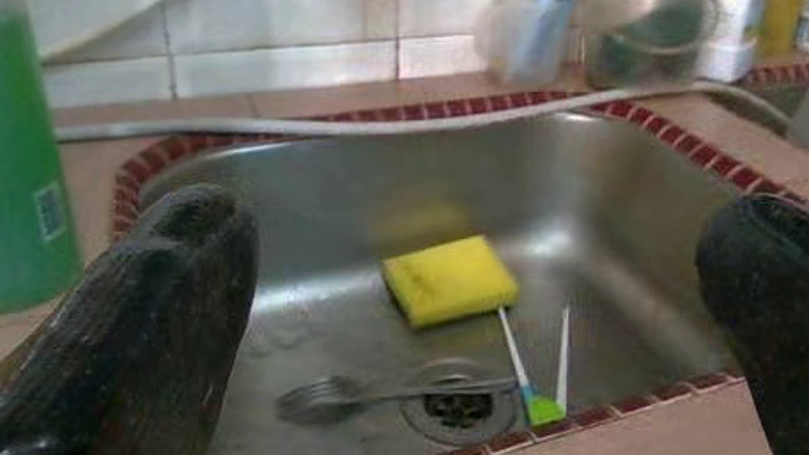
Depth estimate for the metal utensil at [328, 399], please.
Roughly 50.9 centimeters
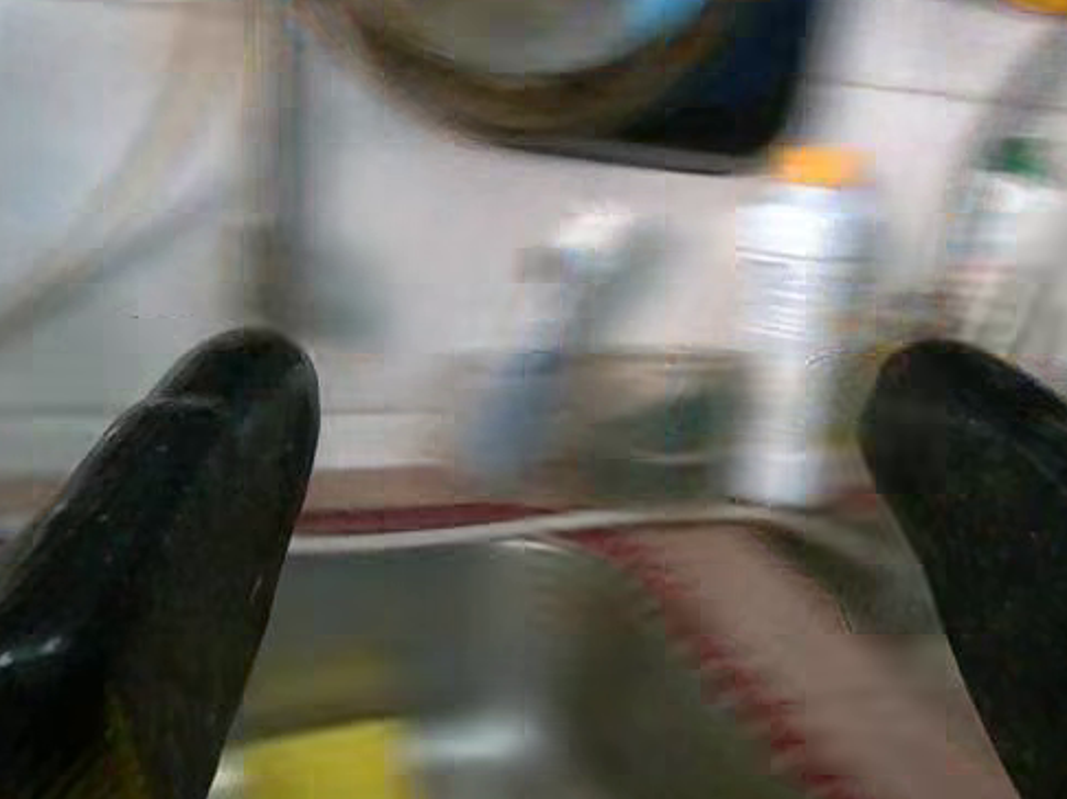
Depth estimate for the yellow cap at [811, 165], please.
Roughly 55.0 centimeters
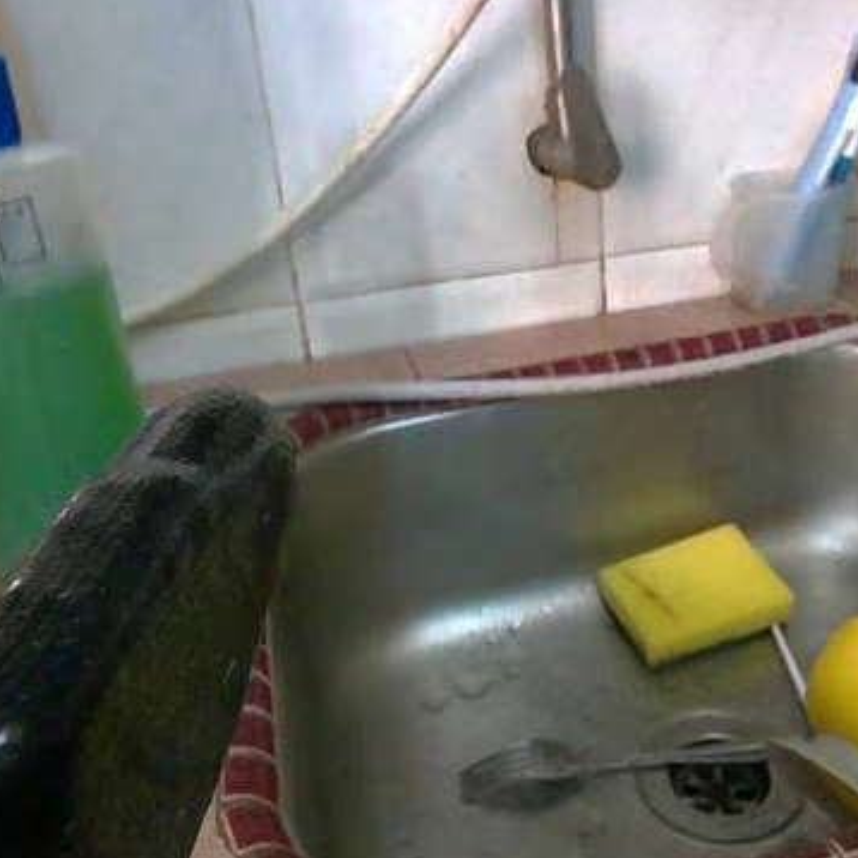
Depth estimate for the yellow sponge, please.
Roughly 55.5 centimeters
